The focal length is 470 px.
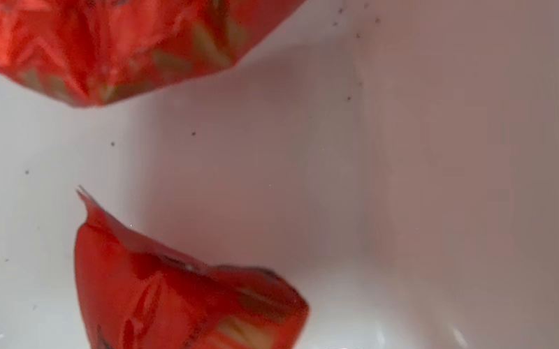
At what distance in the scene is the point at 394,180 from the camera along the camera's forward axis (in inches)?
5.04

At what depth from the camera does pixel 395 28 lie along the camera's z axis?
121 mm

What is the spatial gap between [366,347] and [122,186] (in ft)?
0.260

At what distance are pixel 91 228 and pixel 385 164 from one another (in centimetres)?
7.4

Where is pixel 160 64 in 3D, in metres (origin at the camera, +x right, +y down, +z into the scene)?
(-0.021, -0.017, 0.077)

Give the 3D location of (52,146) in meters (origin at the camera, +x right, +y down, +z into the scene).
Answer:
(-0.066, -0.008, 0.126)

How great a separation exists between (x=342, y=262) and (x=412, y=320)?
0.076 ft

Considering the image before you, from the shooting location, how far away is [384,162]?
127 millimetres

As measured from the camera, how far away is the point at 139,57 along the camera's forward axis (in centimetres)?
7.6

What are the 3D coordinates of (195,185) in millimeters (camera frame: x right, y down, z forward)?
(-24, 3, 128)

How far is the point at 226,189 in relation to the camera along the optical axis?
12.9 cm

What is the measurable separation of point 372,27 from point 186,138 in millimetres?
53

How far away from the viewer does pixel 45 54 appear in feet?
0.250

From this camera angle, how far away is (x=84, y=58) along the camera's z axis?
0.256 ft

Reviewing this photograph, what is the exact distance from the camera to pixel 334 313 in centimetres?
13.4

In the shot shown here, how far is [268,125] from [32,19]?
0.065m

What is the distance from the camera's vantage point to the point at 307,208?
0.130 meters
